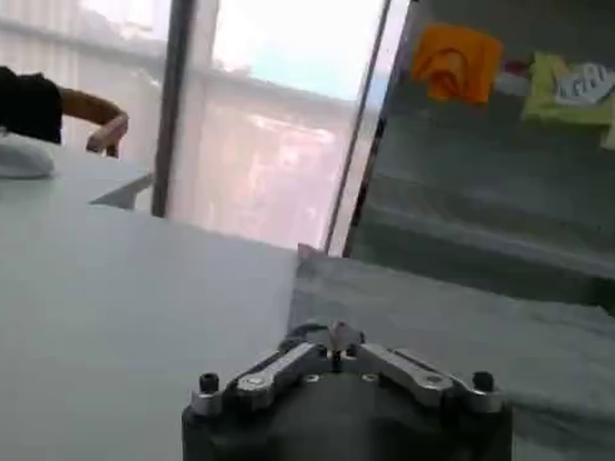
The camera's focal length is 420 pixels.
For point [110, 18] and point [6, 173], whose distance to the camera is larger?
Point [110, 18].
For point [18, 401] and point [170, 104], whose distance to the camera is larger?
Point [170, 104].
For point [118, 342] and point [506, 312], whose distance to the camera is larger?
Point [506, 312].
